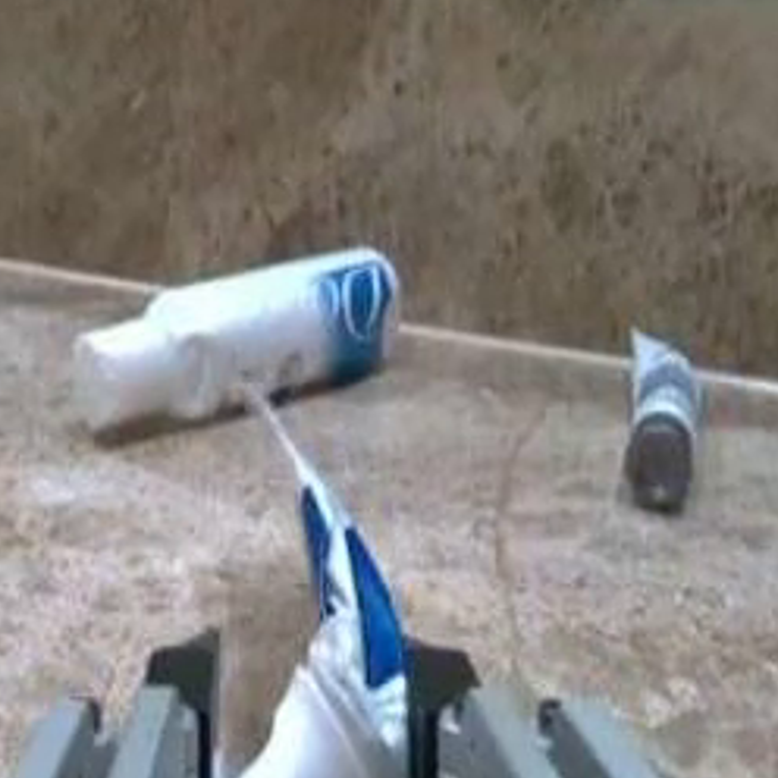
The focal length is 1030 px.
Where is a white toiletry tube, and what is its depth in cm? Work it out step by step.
Pixel: (296, 324)
Edge pixels: (76, 381), (396, 303)
Size in pixels = sqrt((396 - 76)^2 + (381 - 303)^2) = 329 px
Real size: about 13.4 cm
Depth = focal length * real size / size in pixels = 1030 * 13.4 / 329 = 42.0 cm
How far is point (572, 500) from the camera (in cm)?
33.9
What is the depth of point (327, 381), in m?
0.414
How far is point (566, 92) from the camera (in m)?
0.436
